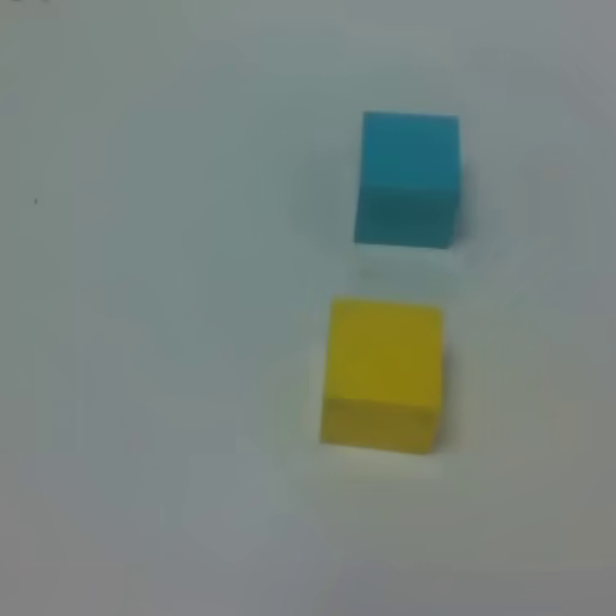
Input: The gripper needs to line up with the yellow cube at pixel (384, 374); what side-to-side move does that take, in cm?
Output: Right 5.3 centimeters.
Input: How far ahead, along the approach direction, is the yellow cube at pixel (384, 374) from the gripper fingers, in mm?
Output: 203 millimeters.
